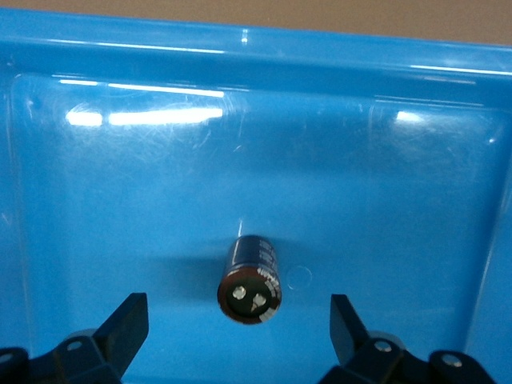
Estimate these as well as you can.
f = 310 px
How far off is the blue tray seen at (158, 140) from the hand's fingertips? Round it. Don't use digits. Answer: ten centimetres
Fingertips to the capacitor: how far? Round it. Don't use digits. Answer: three centimetres
